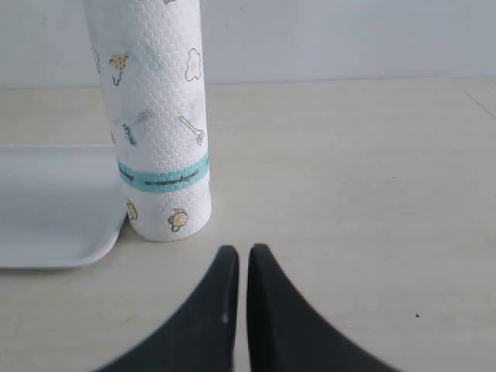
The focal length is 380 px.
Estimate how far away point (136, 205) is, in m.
0.352
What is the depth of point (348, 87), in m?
0.671
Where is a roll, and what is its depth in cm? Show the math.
Position in the image: (155, 117)
Endpoints: (110, 121), (206, 115)
Span in the image = √((206 - 110)² + (121 - 115)²) = 96 px
Real span ≈ 7.8 cm
Distance = focal length · real span / span in the image = 380 · 7.8 / 96 = 30.9 cm
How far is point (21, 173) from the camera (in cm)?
46.7
